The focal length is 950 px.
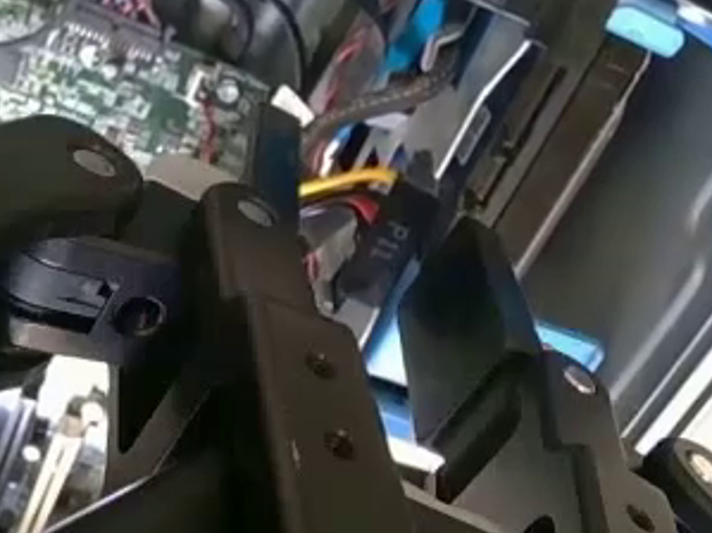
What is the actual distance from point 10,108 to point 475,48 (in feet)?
0.58

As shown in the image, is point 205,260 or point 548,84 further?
point 548,84

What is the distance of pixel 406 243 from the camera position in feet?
0.49

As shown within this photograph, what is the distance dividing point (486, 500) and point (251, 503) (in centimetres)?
4.5

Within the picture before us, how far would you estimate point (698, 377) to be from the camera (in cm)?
21.1

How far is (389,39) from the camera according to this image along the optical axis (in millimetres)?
240

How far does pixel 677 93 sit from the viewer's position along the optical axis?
25.9 centimetres

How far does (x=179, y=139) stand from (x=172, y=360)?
0.736 feet

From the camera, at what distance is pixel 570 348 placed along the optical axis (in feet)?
0.70

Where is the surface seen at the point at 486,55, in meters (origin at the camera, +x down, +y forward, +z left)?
(-0.045, 0.202, -0.028)

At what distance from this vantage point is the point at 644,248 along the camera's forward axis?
0.812ft

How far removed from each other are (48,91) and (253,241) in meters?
0.23

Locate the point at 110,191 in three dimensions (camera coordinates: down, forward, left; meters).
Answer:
(-0.008, 0.102, 0.027)

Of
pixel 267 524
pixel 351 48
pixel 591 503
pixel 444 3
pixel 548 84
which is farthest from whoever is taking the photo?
pixel 351 48

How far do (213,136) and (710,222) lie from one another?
0.17 meters

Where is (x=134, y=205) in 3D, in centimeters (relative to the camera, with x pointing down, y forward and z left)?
(-0.7, 10.8, 2.6)

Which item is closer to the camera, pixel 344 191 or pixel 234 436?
pixel 234 436

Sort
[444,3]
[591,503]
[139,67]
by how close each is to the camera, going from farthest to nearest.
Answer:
[139,67] > [444,3] > [591,503]

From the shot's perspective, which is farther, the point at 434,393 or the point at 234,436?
the point at 434,393

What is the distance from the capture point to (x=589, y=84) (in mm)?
190

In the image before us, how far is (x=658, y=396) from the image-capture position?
22.0 cm

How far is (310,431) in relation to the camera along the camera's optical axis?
81 millimetres

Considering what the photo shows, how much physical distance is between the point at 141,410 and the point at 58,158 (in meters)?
0.03
